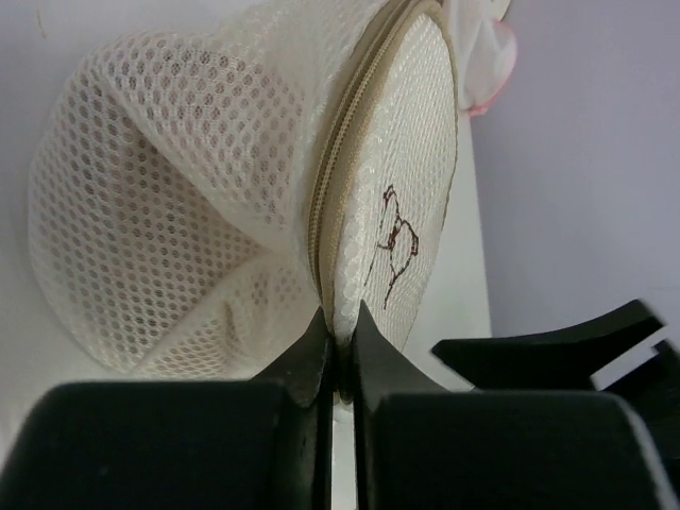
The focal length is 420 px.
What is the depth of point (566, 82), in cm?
62.0
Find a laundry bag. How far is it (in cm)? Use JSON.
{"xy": [241, 175], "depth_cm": 13.6}
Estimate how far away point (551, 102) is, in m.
0.632
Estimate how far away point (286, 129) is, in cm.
12.7
